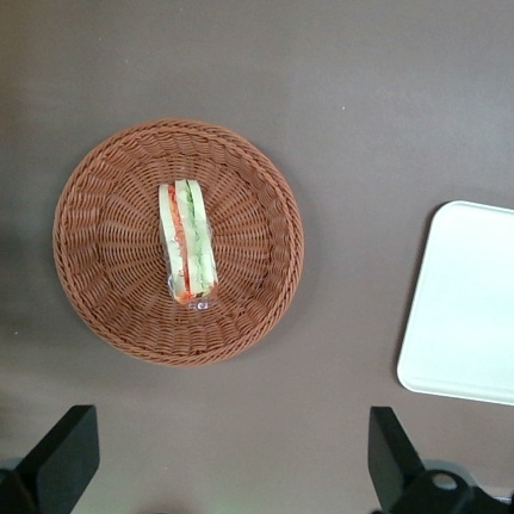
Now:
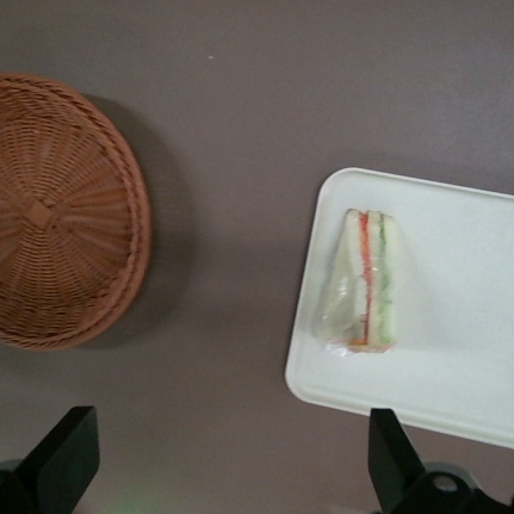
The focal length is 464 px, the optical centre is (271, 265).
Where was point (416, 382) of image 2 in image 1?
[498, 368]
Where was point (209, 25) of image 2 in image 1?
[343, 81]
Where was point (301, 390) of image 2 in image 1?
[407, 382]
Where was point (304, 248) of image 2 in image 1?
[414, 265]
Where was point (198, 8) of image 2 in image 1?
[335, 67]
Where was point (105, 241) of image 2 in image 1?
[243, 265]
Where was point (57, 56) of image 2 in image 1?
[202, 100]
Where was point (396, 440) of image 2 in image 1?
on the gripper
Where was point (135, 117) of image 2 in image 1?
[273, 156]
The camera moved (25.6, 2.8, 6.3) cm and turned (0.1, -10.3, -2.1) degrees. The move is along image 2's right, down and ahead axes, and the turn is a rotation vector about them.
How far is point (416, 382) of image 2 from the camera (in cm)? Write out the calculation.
In image 1: (498, 368)
Lens distortion: small
Without the rotation = (498, 368) rotated by (-0.1, 10.3, 2.1) degrees = (608, 392)
Parallax in x = 608 - 416 = 192 px
Pixels from centre = 608 - 271 = 337 px
Depth = (focal length * move right - pixels from centre * move ahead) / parallax = (464 * 25.6 - 337 * 6.3) / 192 = (11878.4 - 2123.1) / 192 = 9755.3 / 192 = 50.8 cm
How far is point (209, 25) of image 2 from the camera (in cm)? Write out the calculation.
In image 1: (343, 81)
Lens distortion: small
Without the rotation = (343, 81) rotated by (-0.1, 10.3, 2.1) degrees = (439, 78)
Parallax in x = 439 - 209 = 230 px
Pixels from centre = 439 - 271 = 168 px
Depth = (focal length * move right - pixels from centre * move ahead) / parallax = (464 * 25.6 - 168 * 6.3) / 230 = (11878.4 - 1058.4) / 230 = 10820 / 230 = 47.0 cm
